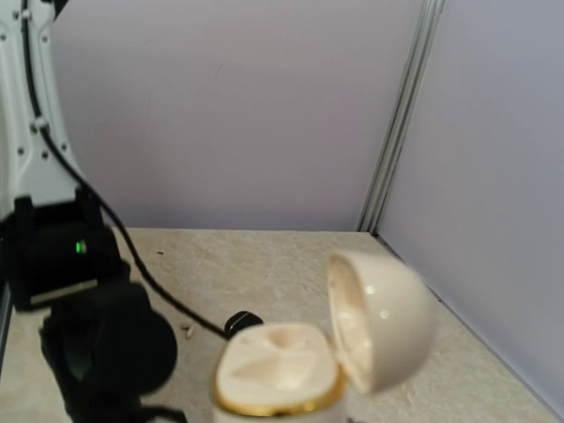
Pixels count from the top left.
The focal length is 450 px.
**Question:** Check: point 205,228 nearer than 640 millimetres to camera? (Y/N)
**Answer:** N

**Question:** What distance is there between point 517,158 and point 191,367?
**Answer:** The distance is about 603 millimetres.

**Question:** distance camera point 237,152
**Answer:** It's roughly 870 millimetres from the lens.

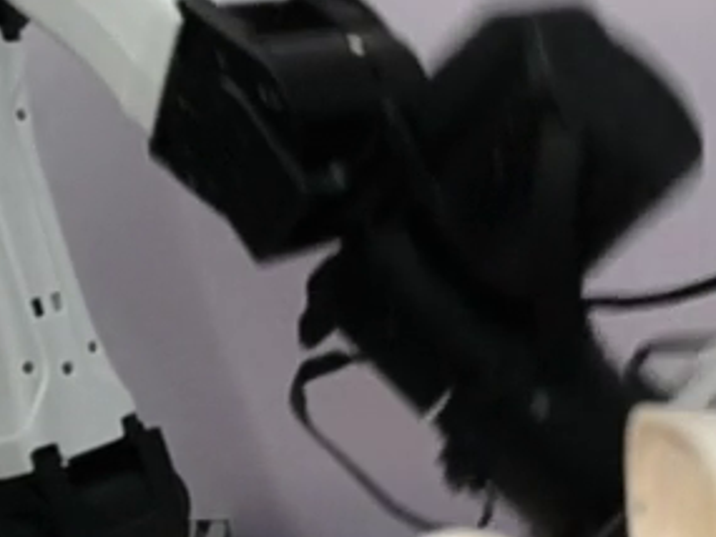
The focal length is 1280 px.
**Question:** Check: point 526,114 nearer than 800 millimetres to camera? (Y/N)
**Answer:** Y

**Question:** What distance is there between point 564,292 and point 546,377?
**Answer:** The distance is about 31 millimetres.

**Question:** distance camera point 461,272
**Answer:** It's roughly 363 millimetres from the lens.

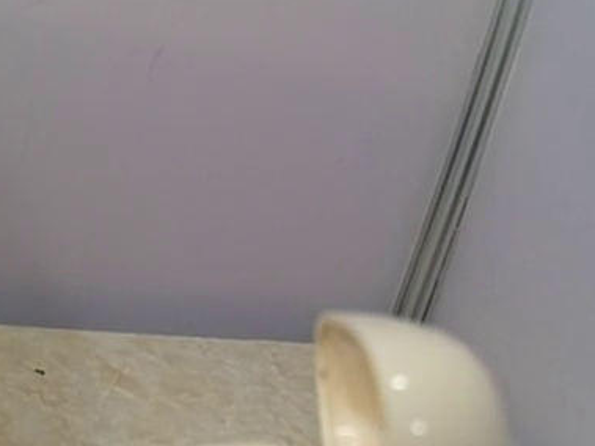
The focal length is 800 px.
**Question:** Check: point 374,272 nearer than 700 millimetres to camera? (Y/N)
**Answer:** N

**Question:** What distance is there between point 591,396 and point 68,360?
**Answer:** The distance is about 540 millimetres.

**Question:** distance camera point 269,38
**Answer:** It's roughly 856 millimetres from the lens.

